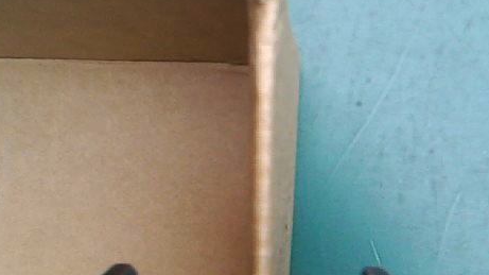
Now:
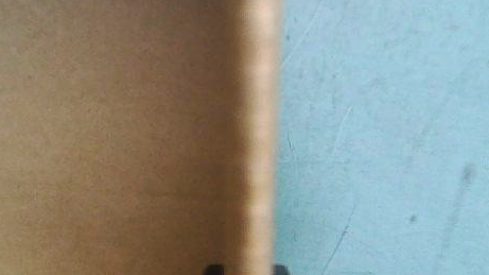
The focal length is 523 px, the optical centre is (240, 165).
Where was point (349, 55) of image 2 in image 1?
[452, 120]
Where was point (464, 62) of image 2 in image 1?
out of view
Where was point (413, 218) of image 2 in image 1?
out of view
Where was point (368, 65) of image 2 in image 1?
[482, 131]
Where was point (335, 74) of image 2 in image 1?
[433, 149]
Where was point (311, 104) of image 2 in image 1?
[400, 193]
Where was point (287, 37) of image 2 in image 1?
[359, 103]
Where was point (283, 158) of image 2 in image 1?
hidden
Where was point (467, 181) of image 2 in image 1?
out of view
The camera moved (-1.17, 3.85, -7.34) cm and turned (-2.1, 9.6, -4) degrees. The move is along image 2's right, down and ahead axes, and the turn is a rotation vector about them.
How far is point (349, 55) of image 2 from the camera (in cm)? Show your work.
In image 1: (452, 120)
Lens distortion: small
With the camera's turn undone = (452, 120) rotated by (2.1, -9.6, 4) degrees = (359, 115)
Shift in y = 115 − 55 = 60 px
Pixels from centre = 115 − 165 = -50 px
Depth = (focal length × move down − pixels from centre × move ahead) / shift = (523 × 3.85 − (-50) × (-7.34)) / 60 = (2013.55 − 367) / 60 = 1646.55 / 60 = 27.4 cm
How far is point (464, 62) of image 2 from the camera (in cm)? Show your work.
In image 1: out of view, so can't triangulate
Estimated depth ≈ 27.8 cm
